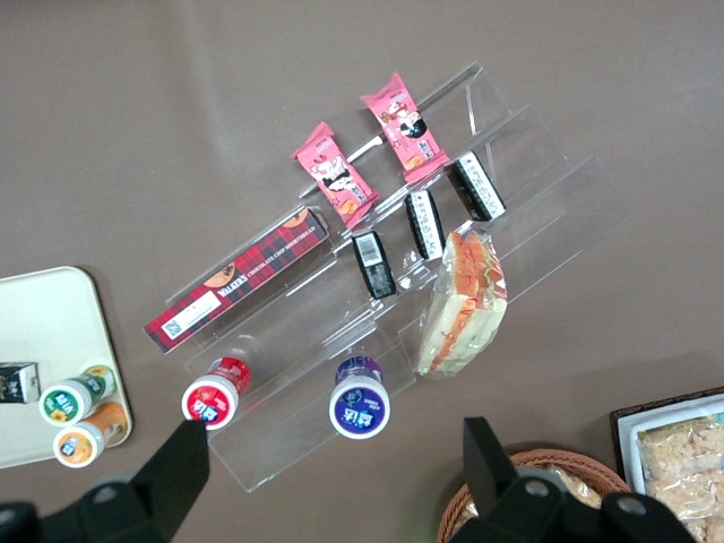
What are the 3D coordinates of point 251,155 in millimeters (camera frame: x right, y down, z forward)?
(-155, -157, 586)

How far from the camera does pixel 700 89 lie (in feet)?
1.915

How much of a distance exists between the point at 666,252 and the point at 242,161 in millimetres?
606

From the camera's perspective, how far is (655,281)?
24.33 inches

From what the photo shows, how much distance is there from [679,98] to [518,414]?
0.491 meters

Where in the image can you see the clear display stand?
(532, 215)

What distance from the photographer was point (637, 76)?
581mm

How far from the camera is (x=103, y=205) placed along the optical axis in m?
0.591

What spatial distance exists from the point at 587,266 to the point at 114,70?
2.284 feet

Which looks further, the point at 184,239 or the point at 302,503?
the point at 302,503

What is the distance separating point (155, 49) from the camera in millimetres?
567

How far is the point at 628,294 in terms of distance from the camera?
62.0cm

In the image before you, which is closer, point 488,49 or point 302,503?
point 488,49

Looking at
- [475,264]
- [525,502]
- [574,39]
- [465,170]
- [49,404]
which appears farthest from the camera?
[574,39]

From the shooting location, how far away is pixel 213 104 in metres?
0.577

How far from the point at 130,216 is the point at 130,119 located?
129mm

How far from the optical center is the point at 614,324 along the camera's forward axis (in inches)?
24.63

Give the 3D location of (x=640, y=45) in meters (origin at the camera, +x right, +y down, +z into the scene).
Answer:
(0.365, -0.302, 0.575)
